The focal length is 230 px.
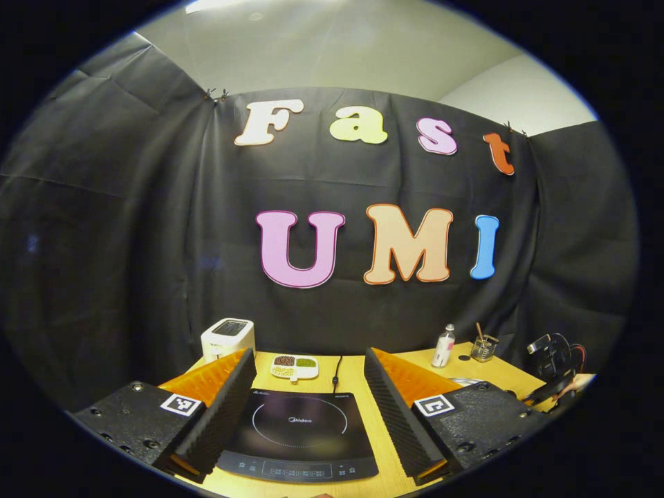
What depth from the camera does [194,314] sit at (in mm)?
717

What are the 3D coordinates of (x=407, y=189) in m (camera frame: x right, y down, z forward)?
(0.279, -0.245, 0.747)

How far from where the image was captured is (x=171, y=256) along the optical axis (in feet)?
2.119

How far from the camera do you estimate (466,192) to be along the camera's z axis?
0.753 metres

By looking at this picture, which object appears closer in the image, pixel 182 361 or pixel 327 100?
pixel 182 361

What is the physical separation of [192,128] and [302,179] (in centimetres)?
57.9

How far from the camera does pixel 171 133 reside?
561 millimetres

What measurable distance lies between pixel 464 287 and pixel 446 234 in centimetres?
26.1

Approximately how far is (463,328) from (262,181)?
1.070 metres

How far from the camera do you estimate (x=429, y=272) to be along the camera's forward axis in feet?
2.467

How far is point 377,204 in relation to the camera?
74.0 cm

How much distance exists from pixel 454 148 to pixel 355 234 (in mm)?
633

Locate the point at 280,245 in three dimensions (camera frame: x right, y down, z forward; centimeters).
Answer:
(-17.3, -1.5, 73.0)

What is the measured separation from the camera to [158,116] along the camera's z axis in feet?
1.498

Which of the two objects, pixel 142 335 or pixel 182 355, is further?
pixel 182 355

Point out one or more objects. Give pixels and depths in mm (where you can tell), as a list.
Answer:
- wire holder (483, 346)
- white toaster (227, 337): 507 mm
- bottle (443, 346): 608 mm
- small divided dish (294, 366): 617 mm
- yellow table (352, 377): 593 mm
- black induction cooktop (298, 436)

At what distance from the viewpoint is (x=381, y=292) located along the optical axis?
74.9 cm

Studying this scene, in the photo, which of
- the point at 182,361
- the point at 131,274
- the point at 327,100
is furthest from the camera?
the point at 327,100
